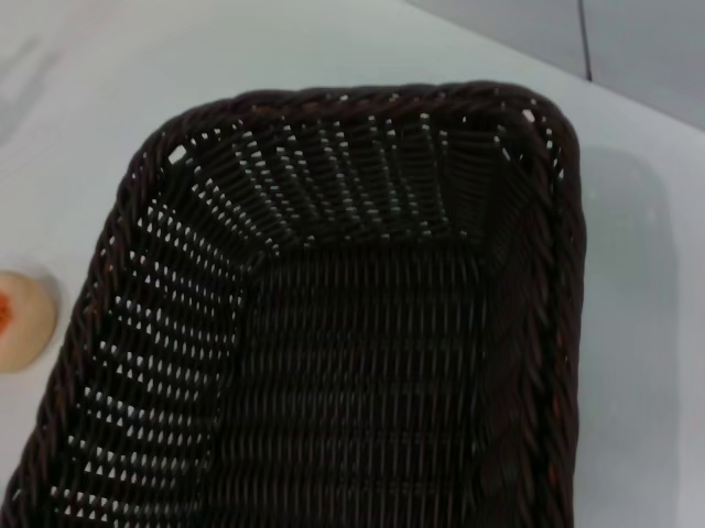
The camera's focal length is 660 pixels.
The 3D distance between the spot at pixel (x=288, y=253) and the spot at pixel (x=125, y=69) comes to 23cm.
The camera is separated from the spot at pixel (x=84, y=84) by 52cm.
Relative to the camera, the spot at pixel (x=150, y=45) is deeper than the spot at pixel (x=288, y=253) by 11cm.
The z-distance from the camera to the spot at pixel (x=177, y=75) is 49cm.
Looking through the camera, the spot at pixel (x=163, y=65) is about 50cm away.
